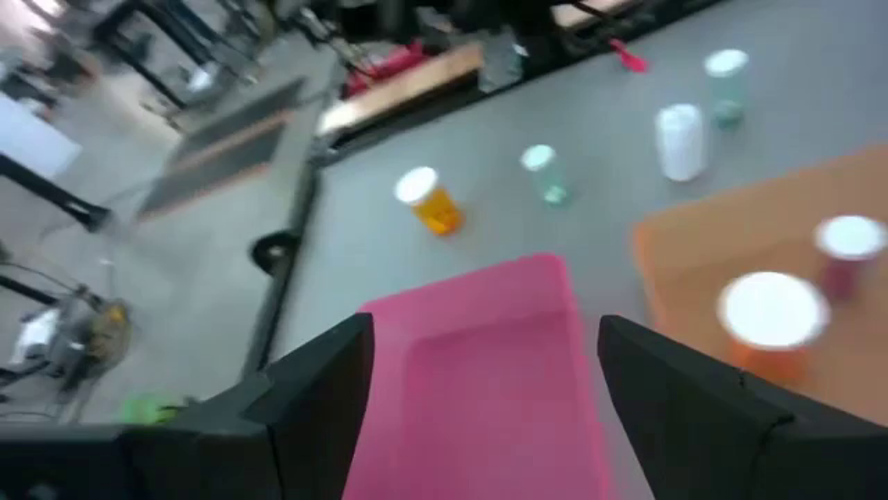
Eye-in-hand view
Operator: What's the lateral misalignment of the white cap near <772, 304> relative to the jaws? Answer in meters.
Robot: 0.166 m right
Operator: How far must the jaws travel forward to reach the level of the white cap near <772, 304>? Answer in meters.
Robot: ~0.122 m
Operator: Give the along-axis distance from the fingertip plane to the pink bin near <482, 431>. Answer in meters.
Robot: ~0.186 m
Operator: Should the arm shift up or down, in the image from its camera, to be aimed at the pink bin?
Robot: Down
